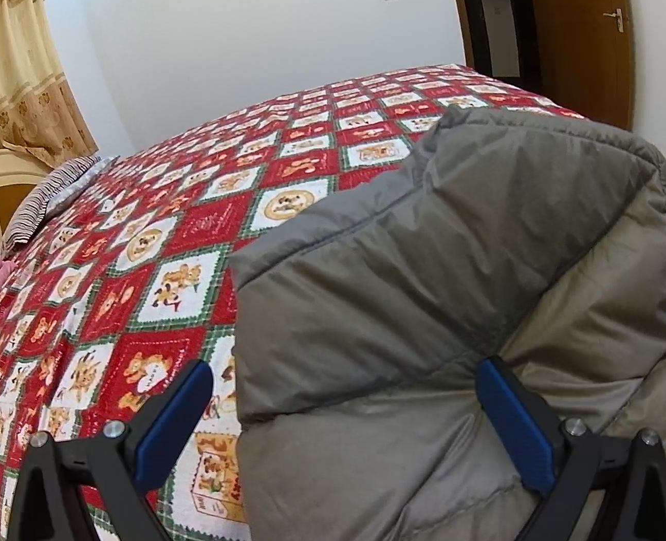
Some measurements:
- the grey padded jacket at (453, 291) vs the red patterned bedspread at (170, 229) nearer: the grey padded jacket
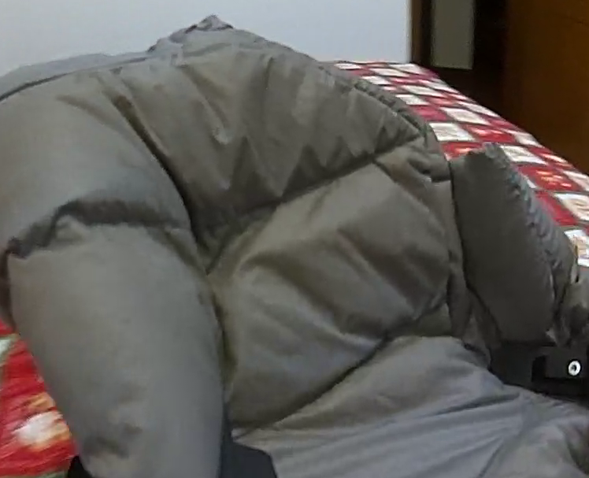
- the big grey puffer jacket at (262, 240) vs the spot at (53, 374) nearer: the spot at (53, 374)
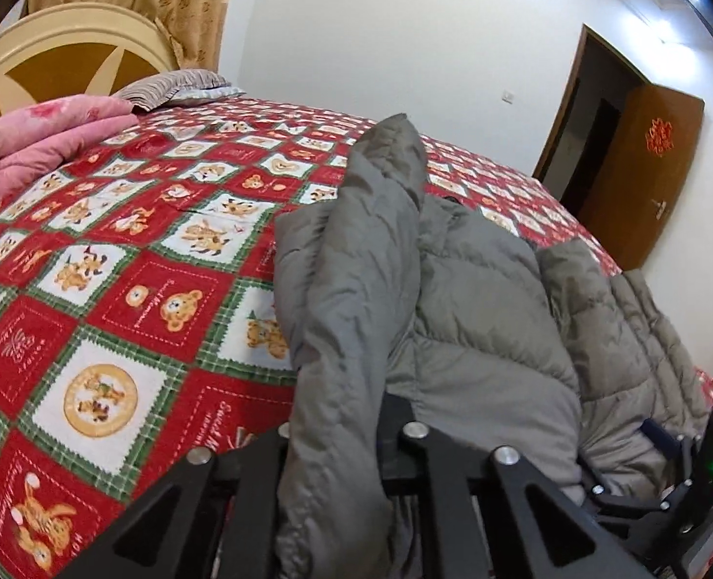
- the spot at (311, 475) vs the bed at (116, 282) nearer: the spot at (311, 475)
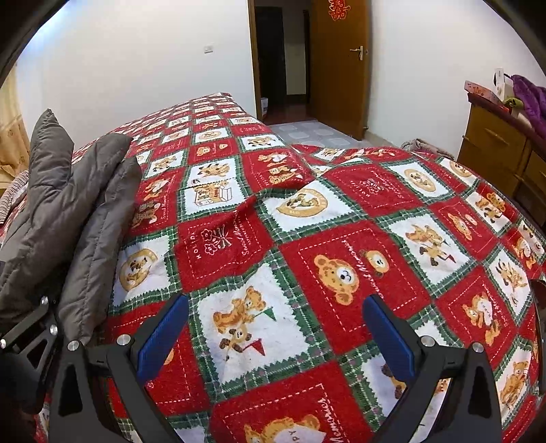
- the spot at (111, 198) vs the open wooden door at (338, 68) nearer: the spot at (111, 198)
